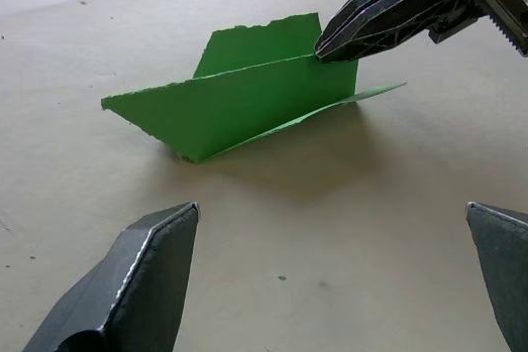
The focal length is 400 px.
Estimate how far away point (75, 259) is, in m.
0.140
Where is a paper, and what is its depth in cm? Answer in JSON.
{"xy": [258, 81], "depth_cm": 18.3}
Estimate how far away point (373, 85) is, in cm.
25.9
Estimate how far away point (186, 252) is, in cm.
9.3
